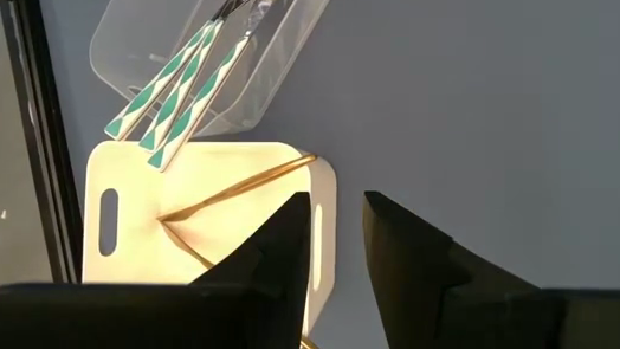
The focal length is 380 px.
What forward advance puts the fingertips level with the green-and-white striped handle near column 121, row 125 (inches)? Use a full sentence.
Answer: In the gripper's forward direction, the gap from the tips to the green-and-white striped handle near column 121, row 125 measures 6.5 in.
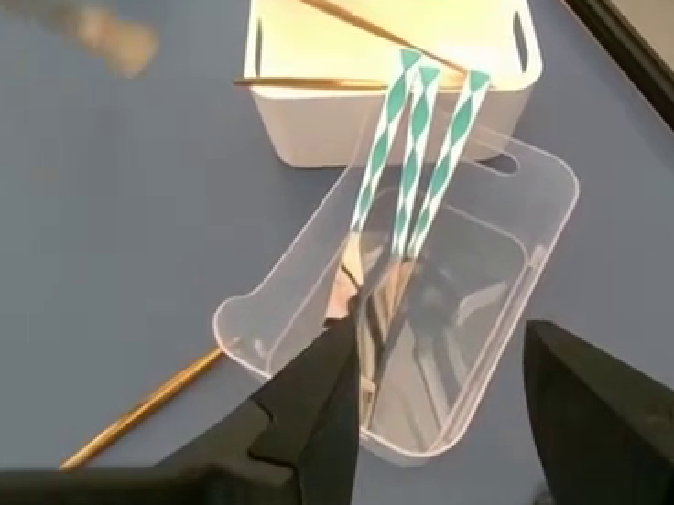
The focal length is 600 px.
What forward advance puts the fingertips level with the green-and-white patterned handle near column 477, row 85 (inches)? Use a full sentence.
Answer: In the gripper's forward direction, the gap from the tips to the green-and-white patterned handle near column 477, row 85 measures 10.8 in.
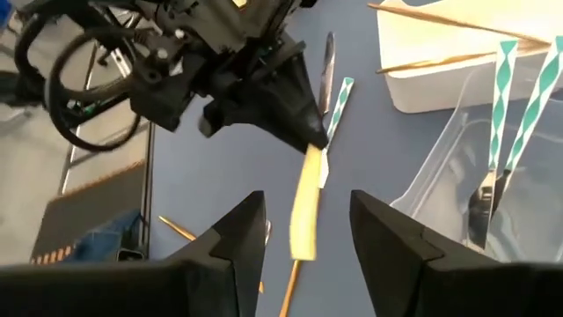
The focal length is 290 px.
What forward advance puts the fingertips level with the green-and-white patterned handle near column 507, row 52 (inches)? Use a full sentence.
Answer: In the gripper's forward direction, the gap from the tips to the green-and-white patterned handle near column 507, row 52 measures 7.0 in.
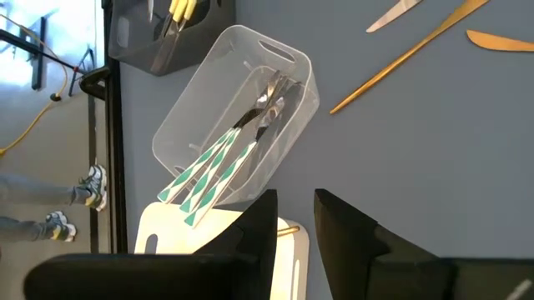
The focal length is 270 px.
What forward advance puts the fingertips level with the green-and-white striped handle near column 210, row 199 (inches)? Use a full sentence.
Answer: In the gripper's forward direction, the gap from the tips to the green-and-white striped handle near column 210, row 199 measures 5.9 in.
